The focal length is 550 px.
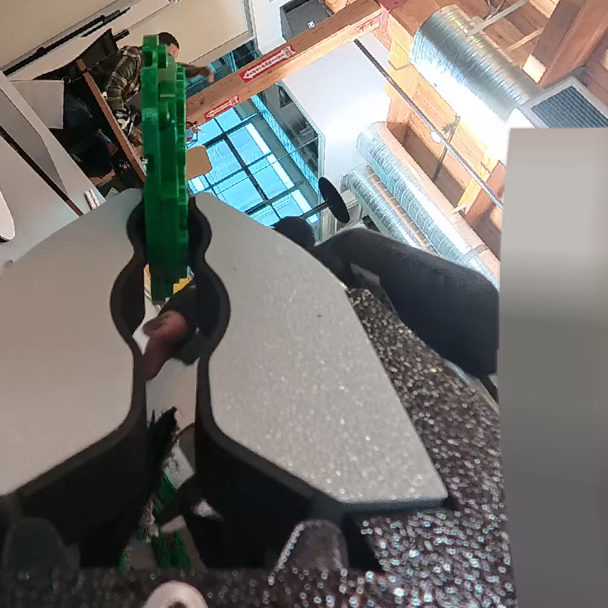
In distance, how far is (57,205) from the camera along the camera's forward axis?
479 millimetres

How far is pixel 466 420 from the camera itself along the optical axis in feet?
0.27

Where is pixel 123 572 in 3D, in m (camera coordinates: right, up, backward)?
(-0.018, -0.025, -0.054)

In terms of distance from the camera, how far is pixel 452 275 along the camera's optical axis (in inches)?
9.56

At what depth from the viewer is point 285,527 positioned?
7.4 cm

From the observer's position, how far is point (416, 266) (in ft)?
0.84

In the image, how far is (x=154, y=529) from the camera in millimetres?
295

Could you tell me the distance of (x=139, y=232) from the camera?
0.356 ft

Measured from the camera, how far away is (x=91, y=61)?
322.1 cm

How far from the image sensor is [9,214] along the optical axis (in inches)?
12.08
